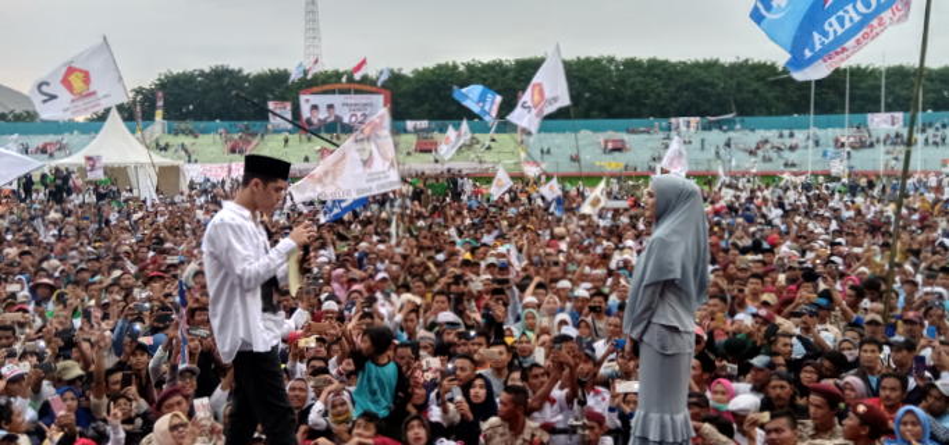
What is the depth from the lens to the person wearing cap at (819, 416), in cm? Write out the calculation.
Edge pixels: (821, 382), (821, 439)
Real size across the line of sight ≈ 34.3 cm
Apparent size = 439 − 382 = 57 px
Focal length ≈ 880 px
Distance = focal length × real size ÷ apparent size = 880 × 34.3 ÷ 57 = 529.5 cm
